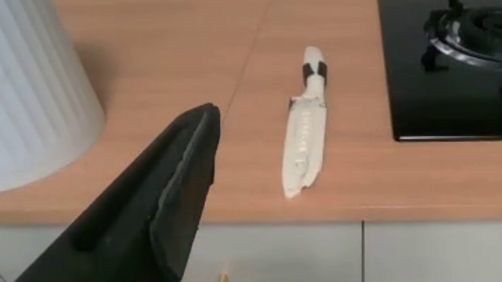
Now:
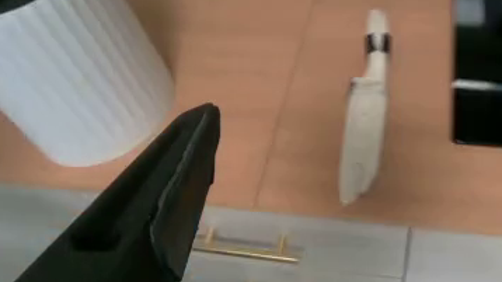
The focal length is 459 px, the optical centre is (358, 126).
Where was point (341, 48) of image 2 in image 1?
[278, 81]
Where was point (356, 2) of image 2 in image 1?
[291, 47]
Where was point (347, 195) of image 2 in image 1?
[291, 188]
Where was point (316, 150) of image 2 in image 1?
[256, 158]
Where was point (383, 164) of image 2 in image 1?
[327, 163]
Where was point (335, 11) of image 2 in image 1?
[272, 54]
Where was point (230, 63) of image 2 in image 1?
[167, 98]
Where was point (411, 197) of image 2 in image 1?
[358, 188]
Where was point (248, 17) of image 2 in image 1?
[187, 63]
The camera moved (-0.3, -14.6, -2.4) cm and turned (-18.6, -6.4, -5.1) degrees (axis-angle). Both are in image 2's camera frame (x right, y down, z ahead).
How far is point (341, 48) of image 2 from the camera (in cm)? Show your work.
Match in image 1: (278, 81)
Lens distortion: small
Without the rotation = (278, 81) rotated by (18.6, 6.4, 5.1) degrees = (337, -84)
Shift in y = -84 - 48 = -132 px
Pixels from centre = -84 - 126 = -210 px
Depth = (focal length × move down - pixels from centre × move ahead) / shift = (459 × (-14.6) - (-210) × (-2.4)) / (-132) = (-6701.4 - 504) / (-132) = -7205.4 / (-132) = 54.6 cm
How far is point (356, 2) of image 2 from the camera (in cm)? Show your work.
Match in image 1: (291, 47)
Lens distortion: small
Without the rotation = (291, 47) rotated by (18.6, 6.4, 5.1) degrees = (353, -124)
Shift in y = -124 - 2 = -126 px
Pixels from centre = -124 - 126 = -250 px
Depth = (focal length × move down - pixels from centre × move ahead) / shift = (459 × (-14.6) - (-250) × (-2.4)) / (-126) = (-6701.4 - 600) / (-126) = -7301.4 / (-126) = 57.9 cm
